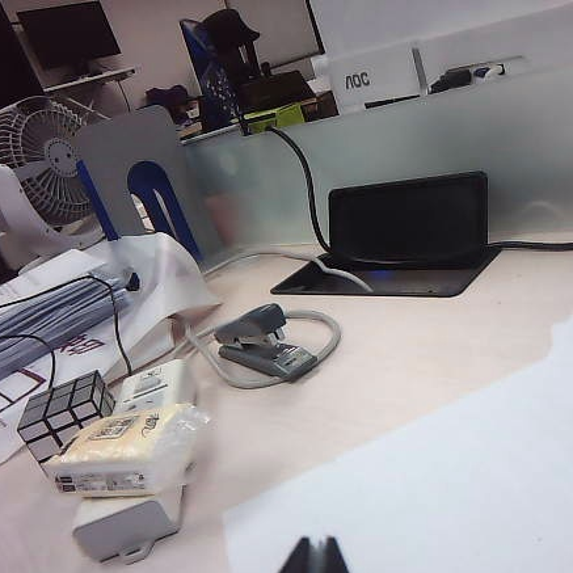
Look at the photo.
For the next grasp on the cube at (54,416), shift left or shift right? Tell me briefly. left
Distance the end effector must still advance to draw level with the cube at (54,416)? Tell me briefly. Looks like 11 in.
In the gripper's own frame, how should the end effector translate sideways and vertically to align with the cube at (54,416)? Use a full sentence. Move the gripper 9 in to the left and 9 in down.
